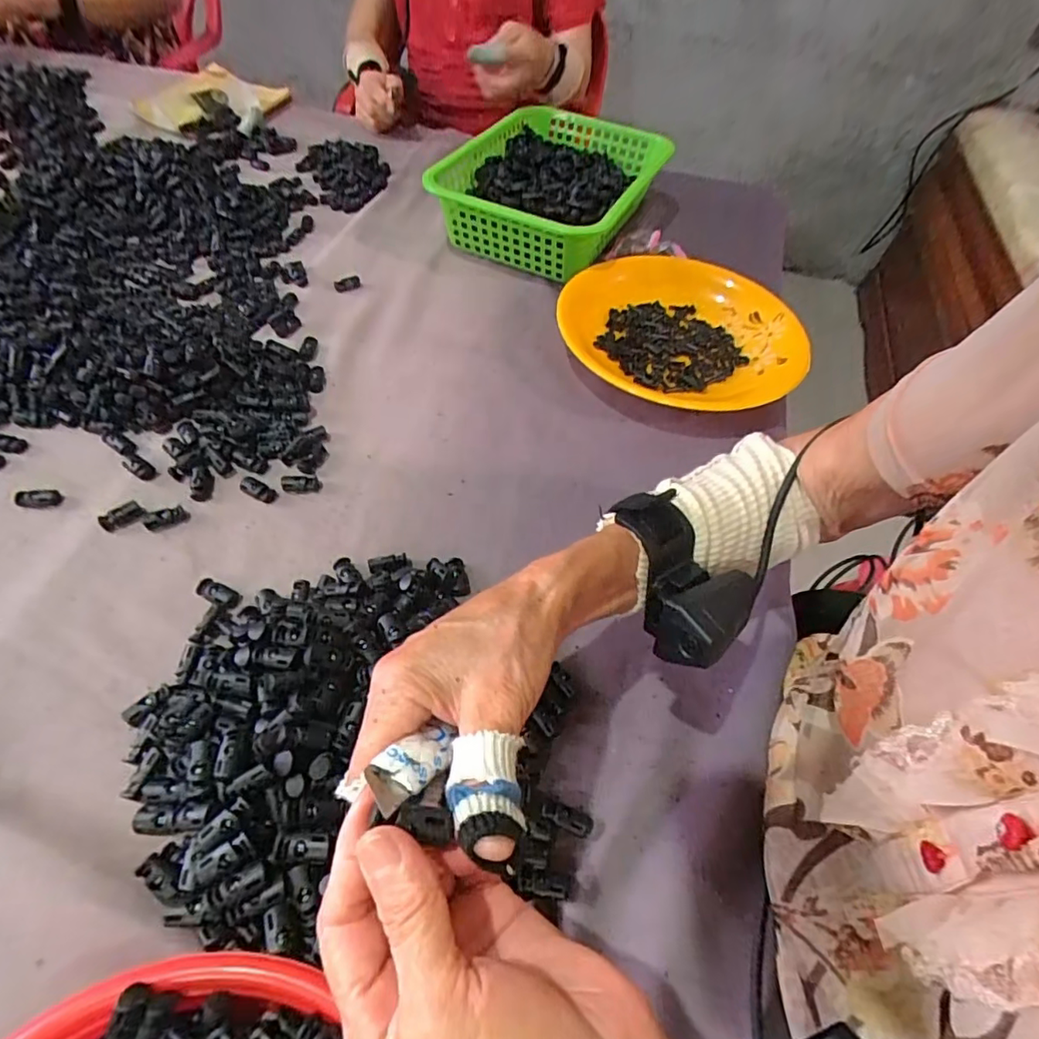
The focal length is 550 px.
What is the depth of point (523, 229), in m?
0.65
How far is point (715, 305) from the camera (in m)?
0.54
